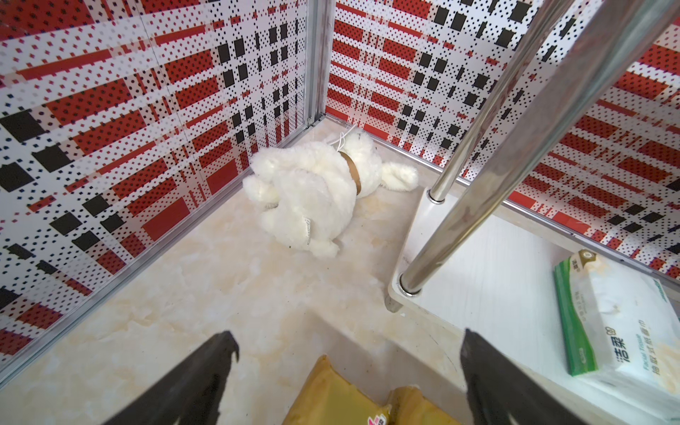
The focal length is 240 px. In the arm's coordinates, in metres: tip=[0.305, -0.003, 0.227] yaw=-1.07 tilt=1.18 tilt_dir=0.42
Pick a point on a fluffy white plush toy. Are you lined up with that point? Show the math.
Fluffy white plush toy: pixel (312, 191)
Where the gripper would land, going straight down: (312, 388)
Offset right in the picture ≈ -0.017 m
Offset up in the picture ≈ 0.183 m
Picture right, in the arm's axes = (cos(yaw), sin(yaw)) = (cos(-1.07), sin(-1.07)) = (0.480, -0.877)
Picture up, in the arm's axes = (-sin(yaw), cos(yaw)) = (0.877, 0.480)
Move = offset right · picture right + offset up · picture up = -0.017 · (0.480, -0.877) + 0.183 · (0.877, 0.480) = (0.152, 0.103) m
Goal = tip + move = (0.305, -0.003) + (0.152, 0.103) = (0.457, 0.100) m
Length of the move = √(0.152² + 0.103²) = 0.184 m
Lined up (within 0.02 m)? 0.184 ≥ 0.02, so no
